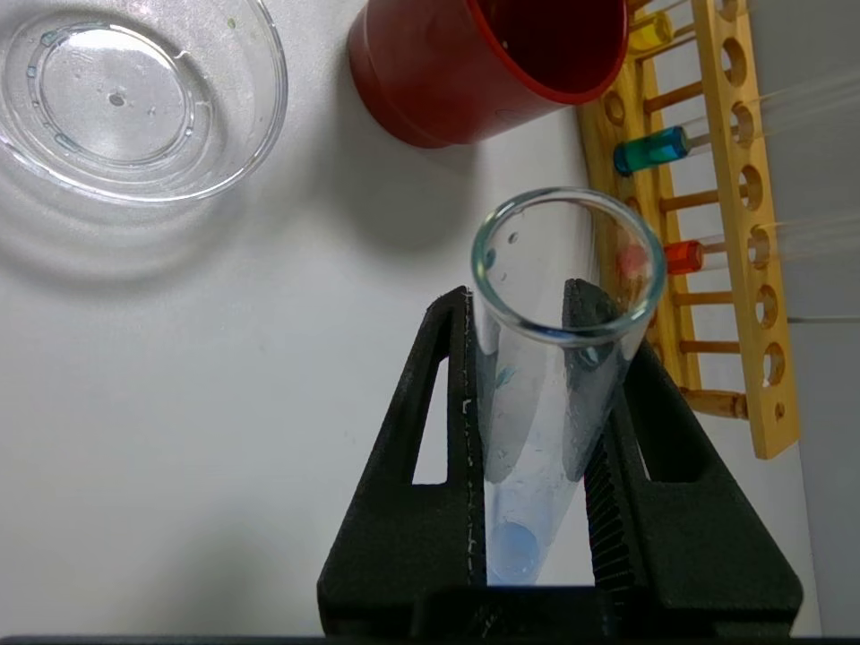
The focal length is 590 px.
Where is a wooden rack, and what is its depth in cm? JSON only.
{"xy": [620, 117], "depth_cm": 33.7}
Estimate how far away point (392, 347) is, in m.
0.26
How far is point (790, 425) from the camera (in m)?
0.30
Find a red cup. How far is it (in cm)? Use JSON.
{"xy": [468, 65], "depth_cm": 19.4}
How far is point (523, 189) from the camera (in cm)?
30.8
